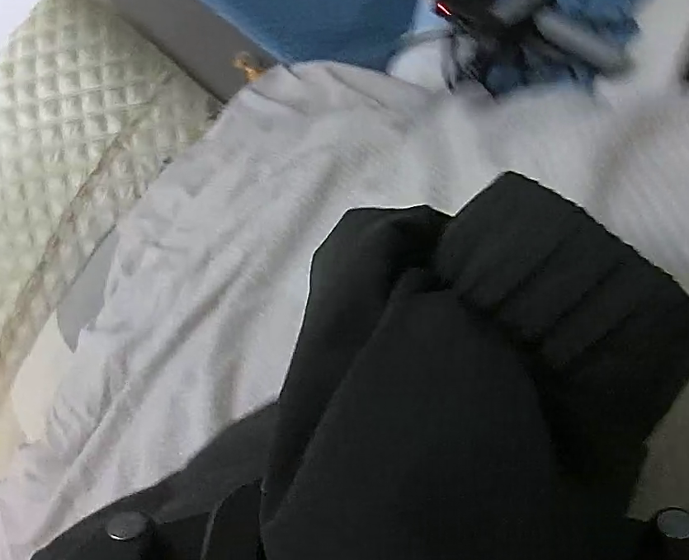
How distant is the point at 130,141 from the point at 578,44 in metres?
0.791

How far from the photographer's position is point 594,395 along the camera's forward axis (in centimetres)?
7.9

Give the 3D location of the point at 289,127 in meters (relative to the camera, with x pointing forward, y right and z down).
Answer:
(0.484, -0.056, -0.149)

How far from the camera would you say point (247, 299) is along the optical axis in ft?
1.111

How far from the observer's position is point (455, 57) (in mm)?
511

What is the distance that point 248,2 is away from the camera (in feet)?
1.774

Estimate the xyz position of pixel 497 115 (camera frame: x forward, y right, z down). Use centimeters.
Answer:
(23.9, 7.6, -8.4)

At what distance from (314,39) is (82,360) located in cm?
46.4

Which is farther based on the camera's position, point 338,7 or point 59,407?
point 338,7

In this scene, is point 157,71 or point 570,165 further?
point 157,71

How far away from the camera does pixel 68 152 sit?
839 millimetres

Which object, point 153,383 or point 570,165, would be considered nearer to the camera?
point 570,165

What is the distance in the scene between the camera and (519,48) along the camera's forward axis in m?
0.446

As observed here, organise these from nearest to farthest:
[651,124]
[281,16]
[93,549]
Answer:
[93,549] < [651,124] < [281,16]

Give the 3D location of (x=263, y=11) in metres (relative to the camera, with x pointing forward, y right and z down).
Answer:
(0.550, -0.105, -0.323)

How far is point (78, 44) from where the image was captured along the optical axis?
2.637 feet

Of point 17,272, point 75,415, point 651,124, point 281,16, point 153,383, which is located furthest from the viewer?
point 17,272

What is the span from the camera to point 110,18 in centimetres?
81.6

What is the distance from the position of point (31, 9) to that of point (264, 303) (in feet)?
3.049

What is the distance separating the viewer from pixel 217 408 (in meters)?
0.299

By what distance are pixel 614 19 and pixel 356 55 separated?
0.321 meters

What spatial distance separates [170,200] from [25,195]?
0.502m

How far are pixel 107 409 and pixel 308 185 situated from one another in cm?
28.1
